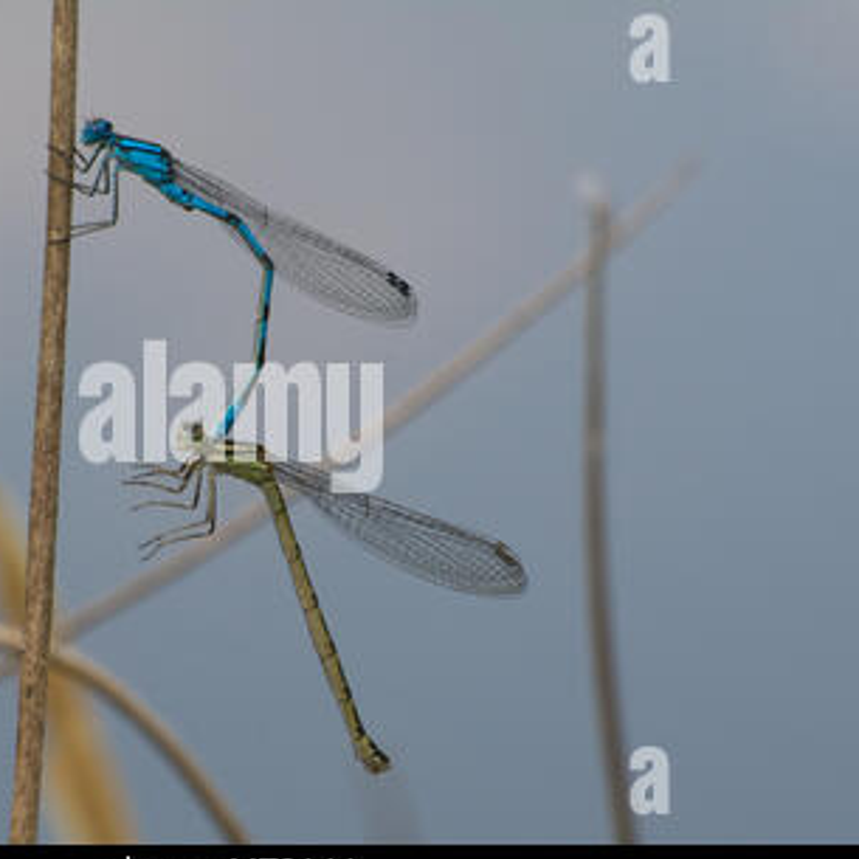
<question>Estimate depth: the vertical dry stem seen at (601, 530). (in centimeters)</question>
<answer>17.7 cm.</answer>
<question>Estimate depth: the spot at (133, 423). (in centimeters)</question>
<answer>13.9 cm.</answer>
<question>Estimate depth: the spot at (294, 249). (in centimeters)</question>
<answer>19.1 cm.</answer>
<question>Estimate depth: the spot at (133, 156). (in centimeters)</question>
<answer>16.8 cm.</answer>
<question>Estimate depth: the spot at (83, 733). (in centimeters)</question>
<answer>20.9 cm.</answer>
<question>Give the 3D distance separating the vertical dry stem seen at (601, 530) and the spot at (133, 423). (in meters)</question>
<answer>0.052 m.</answer>
